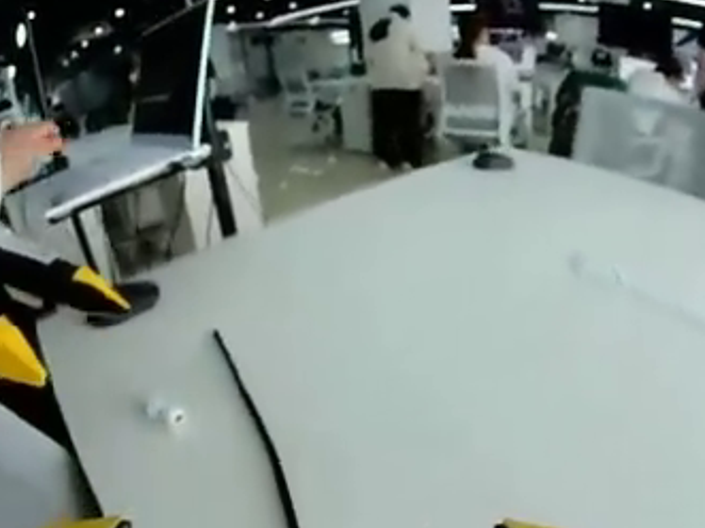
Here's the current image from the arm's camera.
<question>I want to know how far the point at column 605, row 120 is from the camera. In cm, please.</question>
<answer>About 101.7 cm from the camera.</answer>
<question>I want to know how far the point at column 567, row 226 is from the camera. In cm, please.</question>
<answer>About 68.4 cm from the camera.</answer>
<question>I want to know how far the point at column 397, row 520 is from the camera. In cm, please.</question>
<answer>About 25.7 cm from the camera.</answer>
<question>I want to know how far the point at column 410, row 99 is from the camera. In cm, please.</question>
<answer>About 360.2 cm from the camera.</answer>
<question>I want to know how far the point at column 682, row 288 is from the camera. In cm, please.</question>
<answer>About 49.1 cm from the camera.</answer>
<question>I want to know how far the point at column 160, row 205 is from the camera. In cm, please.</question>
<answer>About 227.6 cm from the camera.</answer>
